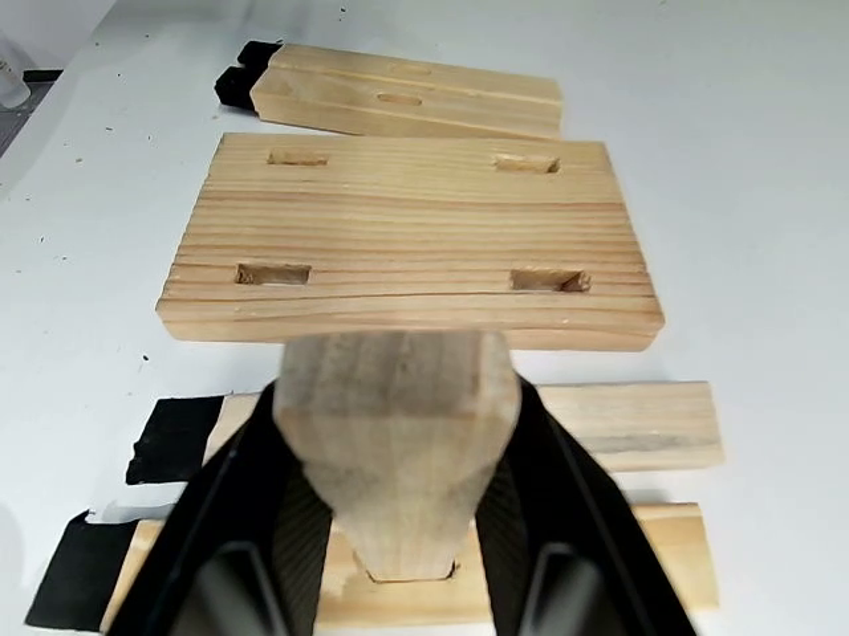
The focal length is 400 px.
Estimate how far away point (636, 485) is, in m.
0.168
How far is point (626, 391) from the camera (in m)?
0.169
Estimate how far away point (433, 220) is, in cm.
21.1
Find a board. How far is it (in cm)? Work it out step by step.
Position in the image: (316, 235)
Endpoints: (185, 235), (639, 247)
Size in the image = √((639 - 185)² + (247 - 235)²) = 454 px
Physical size ≈ 22.8 cm
Depth = focal length × physical size / size in the image = 400 × 22.8 / 454 = 20.1 cm
